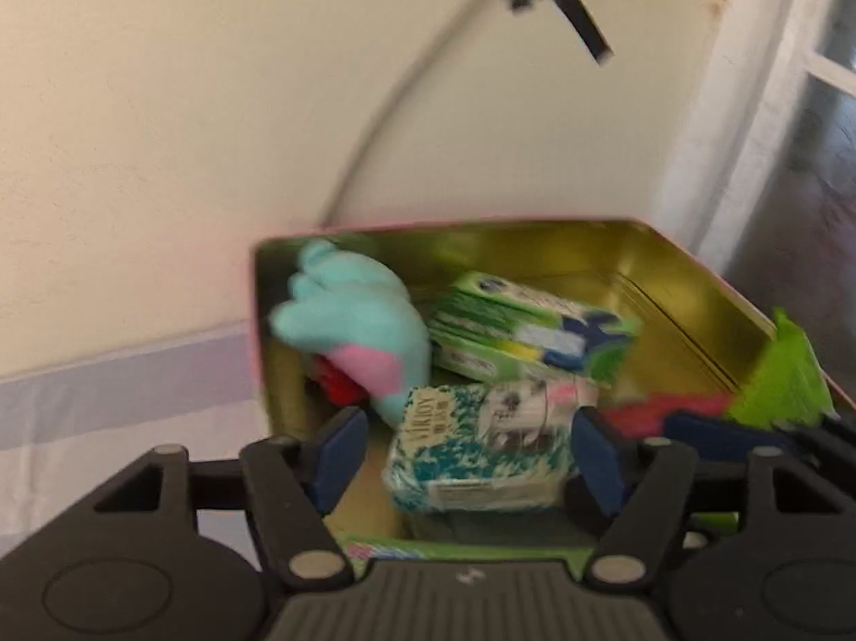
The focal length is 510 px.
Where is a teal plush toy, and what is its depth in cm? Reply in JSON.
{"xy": [351, 314], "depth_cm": 23.0}
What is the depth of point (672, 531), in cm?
6.6
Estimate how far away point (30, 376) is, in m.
0.228
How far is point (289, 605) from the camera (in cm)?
5.2
